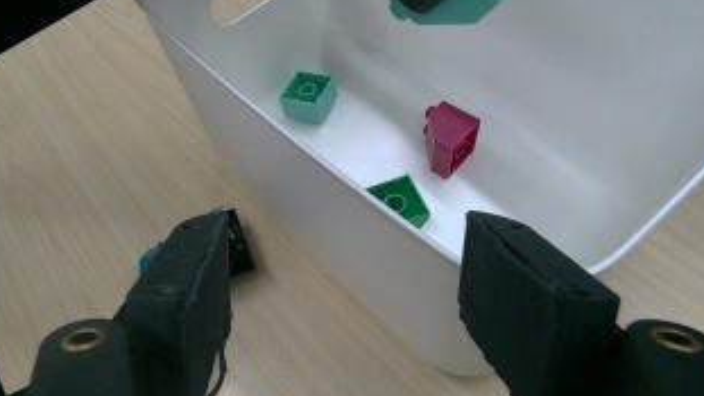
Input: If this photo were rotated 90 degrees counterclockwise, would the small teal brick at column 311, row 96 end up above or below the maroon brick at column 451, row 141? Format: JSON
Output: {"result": "below"}
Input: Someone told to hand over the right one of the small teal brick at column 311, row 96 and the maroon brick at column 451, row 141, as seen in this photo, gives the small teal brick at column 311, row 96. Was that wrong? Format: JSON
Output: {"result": "yes"}
